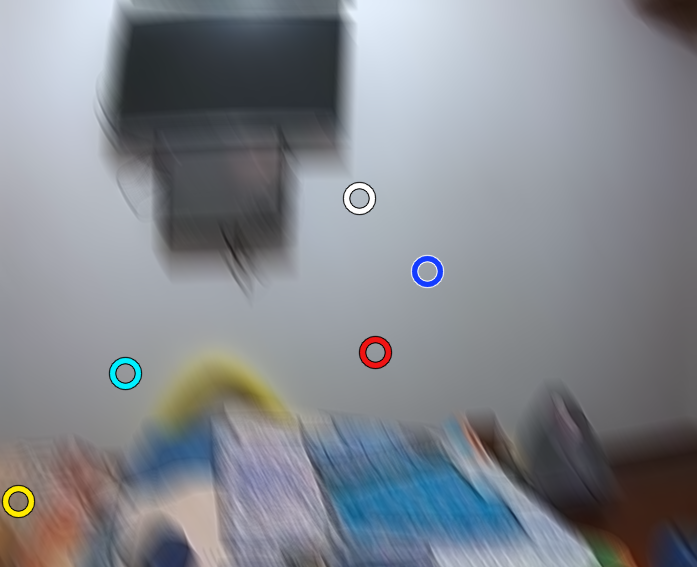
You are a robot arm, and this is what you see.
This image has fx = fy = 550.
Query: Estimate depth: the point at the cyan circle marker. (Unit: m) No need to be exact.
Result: 1.7
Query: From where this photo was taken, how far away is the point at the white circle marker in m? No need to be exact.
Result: 1.8
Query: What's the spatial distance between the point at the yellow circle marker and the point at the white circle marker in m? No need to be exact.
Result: 1.3
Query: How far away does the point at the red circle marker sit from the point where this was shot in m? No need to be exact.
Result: 1.9
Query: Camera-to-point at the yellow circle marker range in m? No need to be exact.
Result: 0.9
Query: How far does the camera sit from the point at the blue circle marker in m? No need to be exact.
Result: 1.9
